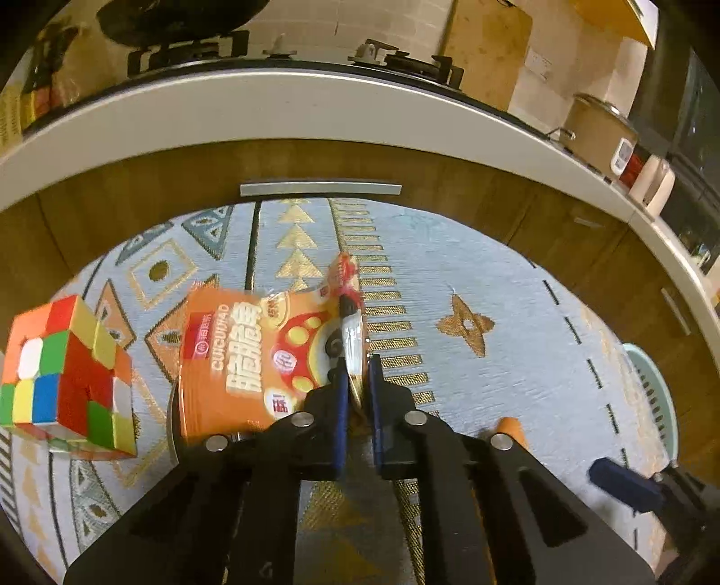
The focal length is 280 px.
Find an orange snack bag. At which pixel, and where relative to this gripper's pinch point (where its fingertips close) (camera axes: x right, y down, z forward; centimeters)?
(252, 356), offset (-4.5, -1.0, -2.2)

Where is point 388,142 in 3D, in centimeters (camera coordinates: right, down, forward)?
(2.2, -12.5, 19.7)

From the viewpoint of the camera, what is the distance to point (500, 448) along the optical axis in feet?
0.20

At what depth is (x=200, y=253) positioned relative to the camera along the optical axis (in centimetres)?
15.9

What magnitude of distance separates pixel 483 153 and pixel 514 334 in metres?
0.18

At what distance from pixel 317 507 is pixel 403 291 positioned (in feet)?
0.42

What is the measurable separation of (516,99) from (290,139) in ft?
3.26

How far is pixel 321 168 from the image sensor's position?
20.9 cm

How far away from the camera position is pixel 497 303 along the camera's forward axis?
6.92 inches

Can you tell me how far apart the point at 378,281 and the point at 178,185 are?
17.4cm

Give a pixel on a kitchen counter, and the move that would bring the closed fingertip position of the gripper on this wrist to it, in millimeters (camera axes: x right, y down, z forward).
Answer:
(315, 104), offset (-31, -169, 25)

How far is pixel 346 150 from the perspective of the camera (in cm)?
20.1

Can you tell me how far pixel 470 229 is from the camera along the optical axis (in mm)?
230

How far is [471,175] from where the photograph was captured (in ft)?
0.84

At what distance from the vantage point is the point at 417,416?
7.9 cm

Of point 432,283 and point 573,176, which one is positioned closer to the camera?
point 432,283

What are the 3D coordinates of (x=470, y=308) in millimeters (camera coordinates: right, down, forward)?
(71, 7, 168)

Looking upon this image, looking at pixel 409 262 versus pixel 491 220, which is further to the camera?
pixel 491 220

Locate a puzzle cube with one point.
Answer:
(63,378)

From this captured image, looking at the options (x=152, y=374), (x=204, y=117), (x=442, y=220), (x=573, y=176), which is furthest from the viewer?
(x=573, y=176)
